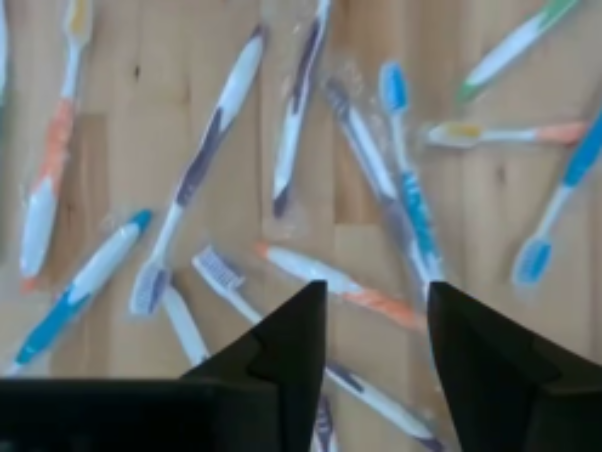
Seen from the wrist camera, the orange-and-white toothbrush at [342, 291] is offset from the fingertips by 0.9 cm left.
